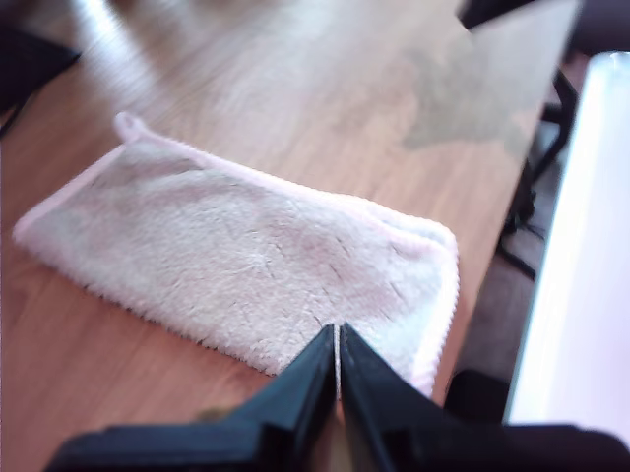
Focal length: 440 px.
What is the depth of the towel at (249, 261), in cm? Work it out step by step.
True size ≈ 28.9 cm
Opposite edges: (55, 193), (447, 331)
Size in the image = √((447 - 55)² + (331 - 193)²) = 416 px
Distance from the camera = focal length × true size / size in the image = 440 × 28.9 / 416 = 30.6 cm
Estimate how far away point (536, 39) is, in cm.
44.8
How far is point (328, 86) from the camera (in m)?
0.418
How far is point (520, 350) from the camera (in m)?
0.273
